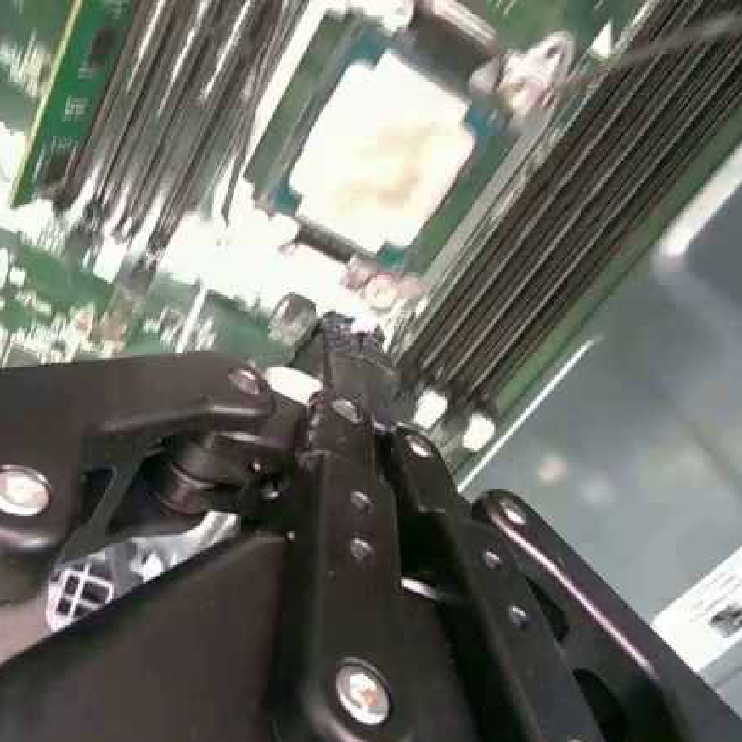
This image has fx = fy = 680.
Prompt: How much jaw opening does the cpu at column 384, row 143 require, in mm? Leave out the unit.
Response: 43

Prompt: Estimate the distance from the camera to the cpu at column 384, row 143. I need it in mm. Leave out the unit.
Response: 192

